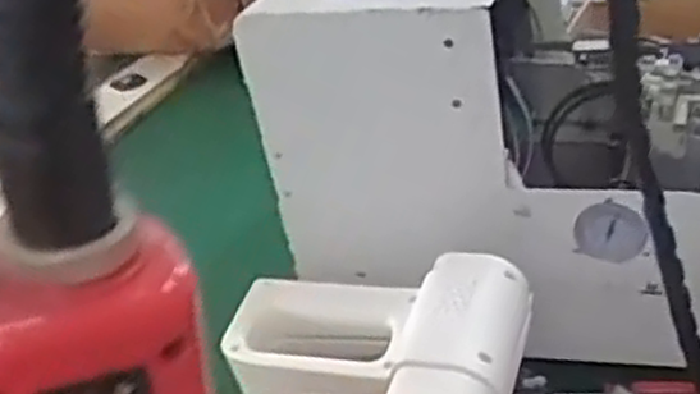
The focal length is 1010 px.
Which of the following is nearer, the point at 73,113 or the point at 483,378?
the point at 73,113

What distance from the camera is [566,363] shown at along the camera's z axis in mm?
713

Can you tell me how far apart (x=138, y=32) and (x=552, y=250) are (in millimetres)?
924

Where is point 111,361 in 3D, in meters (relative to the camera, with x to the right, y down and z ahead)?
(-0.036, 0.025, 0.159)

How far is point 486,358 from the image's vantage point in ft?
1.84

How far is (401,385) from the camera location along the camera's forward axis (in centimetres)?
55.4

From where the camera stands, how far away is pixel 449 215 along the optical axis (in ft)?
2.26

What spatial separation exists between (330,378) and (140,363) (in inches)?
17.73

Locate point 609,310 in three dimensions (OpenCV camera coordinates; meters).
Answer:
(0.180, 0.078, 0.685)

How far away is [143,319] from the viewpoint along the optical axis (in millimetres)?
162

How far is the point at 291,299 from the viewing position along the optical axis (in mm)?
658

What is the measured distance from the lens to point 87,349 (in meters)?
0.16

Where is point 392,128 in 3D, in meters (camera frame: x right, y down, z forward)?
(0.028, -0.044, 0.658)

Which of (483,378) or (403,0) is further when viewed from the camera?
(403,0)

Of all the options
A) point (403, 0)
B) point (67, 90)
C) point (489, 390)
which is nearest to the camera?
point (67, 90)

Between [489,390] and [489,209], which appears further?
[489,209]

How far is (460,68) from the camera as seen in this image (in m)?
0.62

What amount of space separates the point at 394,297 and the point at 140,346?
1.592 ft

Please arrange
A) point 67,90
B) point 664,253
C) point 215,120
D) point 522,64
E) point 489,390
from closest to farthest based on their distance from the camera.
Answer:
1. point 67,90
2. point 664,253
3. point 489,390
4. point 522,64
5. point 215,120

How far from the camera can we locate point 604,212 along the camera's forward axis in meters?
0.65

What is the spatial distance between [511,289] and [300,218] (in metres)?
0.18

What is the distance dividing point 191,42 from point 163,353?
52.48 inches

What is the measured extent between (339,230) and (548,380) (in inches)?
7.15
